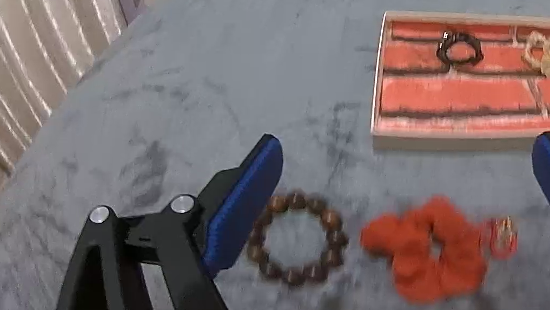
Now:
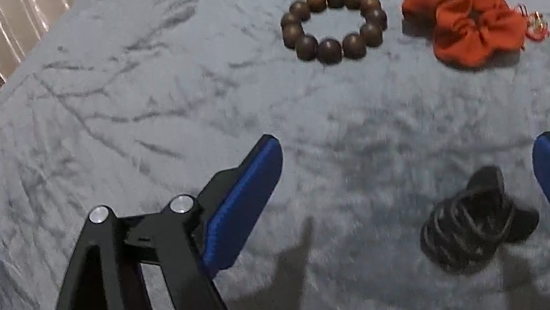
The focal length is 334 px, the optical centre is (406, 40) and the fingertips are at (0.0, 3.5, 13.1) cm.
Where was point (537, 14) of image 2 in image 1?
[508, 221]
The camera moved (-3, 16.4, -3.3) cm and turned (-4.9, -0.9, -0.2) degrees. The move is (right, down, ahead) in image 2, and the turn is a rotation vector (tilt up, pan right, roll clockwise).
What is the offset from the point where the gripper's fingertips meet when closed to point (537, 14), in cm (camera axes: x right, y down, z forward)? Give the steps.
In image 1: (508, 221)
Lens distortion: too large to triangulate
Depth by eye: about 30.3 cm
Right of the camera: about 12.7 cm
Down from the camera: about -2.5 cm
Offset = (right, down, depth) - fingertips = (12.7, -2.5, 30.3) - (0.0, 3.5, 13.1) = (12.7, -6.0, 17.2) cm
Between the fingers? no
